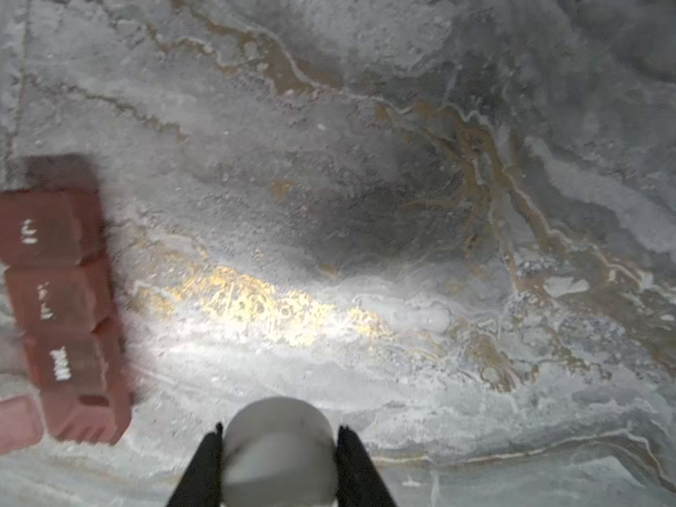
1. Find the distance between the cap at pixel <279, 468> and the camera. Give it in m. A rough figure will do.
0.08m.
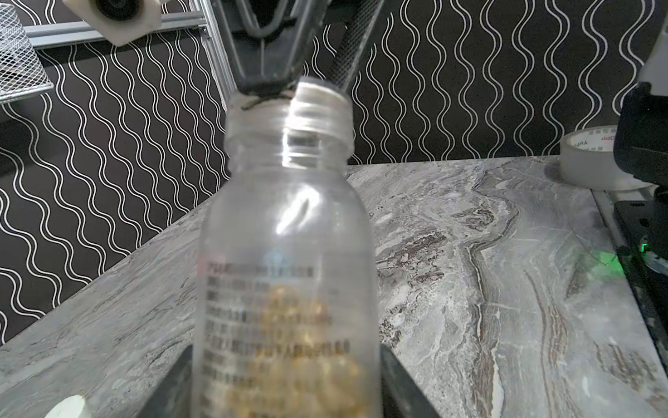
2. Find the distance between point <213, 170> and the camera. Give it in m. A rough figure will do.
0.79m.
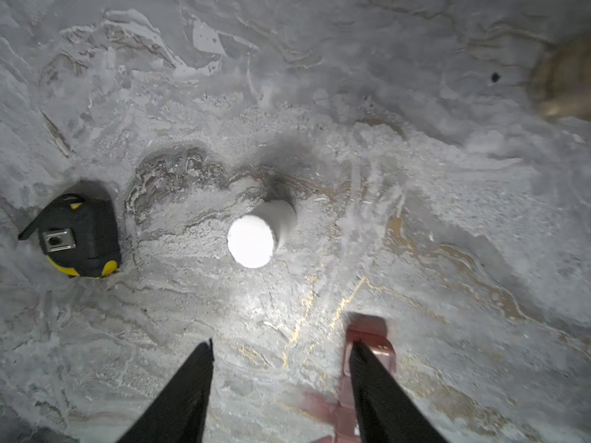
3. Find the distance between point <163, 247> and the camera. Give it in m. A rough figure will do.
0.25m.
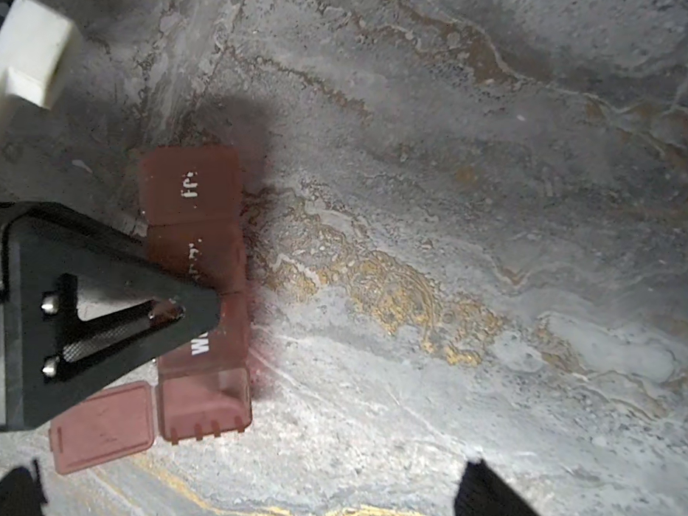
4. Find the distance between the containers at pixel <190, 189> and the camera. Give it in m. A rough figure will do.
0.19m.
